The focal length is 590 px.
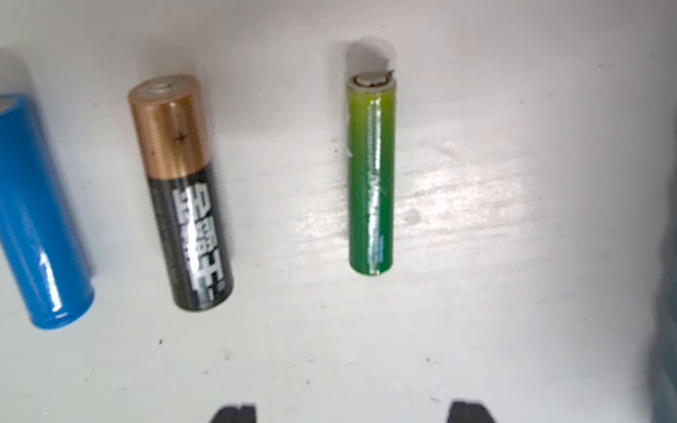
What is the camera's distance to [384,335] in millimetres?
157

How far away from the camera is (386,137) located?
11.8 centimetres

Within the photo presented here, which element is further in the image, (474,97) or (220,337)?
(220,337)

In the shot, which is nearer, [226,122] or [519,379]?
[226,122]

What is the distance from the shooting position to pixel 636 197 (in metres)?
0.134

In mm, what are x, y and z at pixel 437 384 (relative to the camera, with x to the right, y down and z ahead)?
(27, 41, 165)

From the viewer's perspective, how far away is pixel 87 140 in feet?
0.422

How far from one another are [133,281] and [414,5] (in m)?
0.091

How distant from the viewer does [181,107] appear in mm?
112

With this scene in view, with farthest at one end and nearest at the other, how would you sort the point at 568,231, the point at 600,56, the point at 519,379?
the point at 519,379 → the point at 568,231 → the point at 600,56

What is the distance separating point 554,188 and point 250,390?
0.304ft

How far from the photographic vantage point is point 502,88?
0.396 feet

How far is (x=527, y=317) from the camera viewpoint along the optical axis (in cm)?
15.3

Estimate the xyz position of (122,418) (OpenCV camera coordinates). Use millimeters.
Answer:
(-58, 50, 172)

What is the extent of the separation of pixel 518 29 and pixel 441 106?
0.022 m

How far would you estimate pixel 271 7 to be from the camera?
11.2 cm

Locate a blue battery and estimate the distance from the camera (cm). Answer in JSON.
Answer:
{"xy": [22, 209], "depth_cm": 12.3}

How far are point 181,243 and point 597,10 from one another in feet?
0.313
